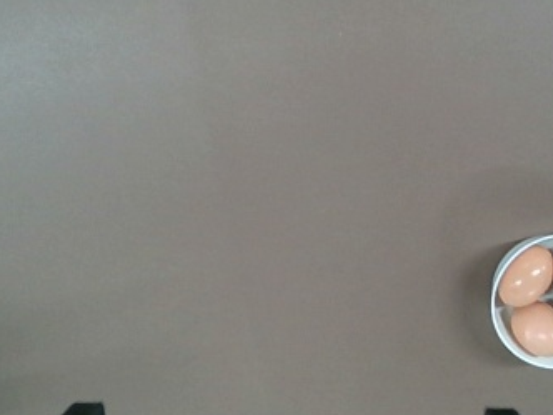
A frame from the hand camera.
Prompt: Let's figure out how wide the brown egg near [525, 282] is. [metres]
Response: 0.039 m

Prompt: From where this photo was taken, how far away is the brown egg near [525, 282]? [metres]
Response: 0.541 m

